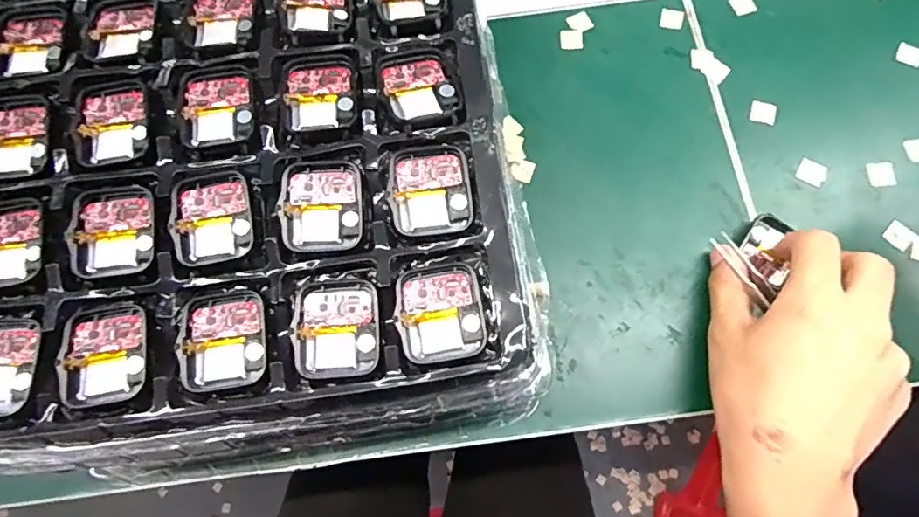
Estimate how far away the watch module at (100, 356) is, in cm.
22.9
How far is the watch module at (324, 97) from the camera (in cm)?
25.9
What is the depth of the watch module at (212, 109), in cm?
26.0
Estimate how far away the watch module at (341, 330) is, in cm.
23.2
